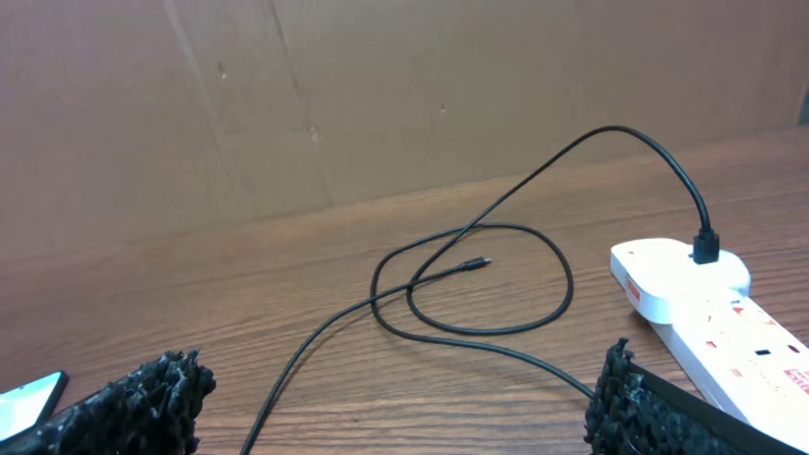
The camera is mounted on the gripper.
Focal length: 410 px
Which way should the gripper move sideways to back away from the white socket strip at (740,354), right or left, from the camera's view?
left
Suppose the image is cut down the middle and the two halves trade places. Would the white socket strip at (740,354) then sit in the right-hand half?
no
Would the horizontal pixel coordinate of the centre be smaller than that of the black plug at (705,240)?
yes
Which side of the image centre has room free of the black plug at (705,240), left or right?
left
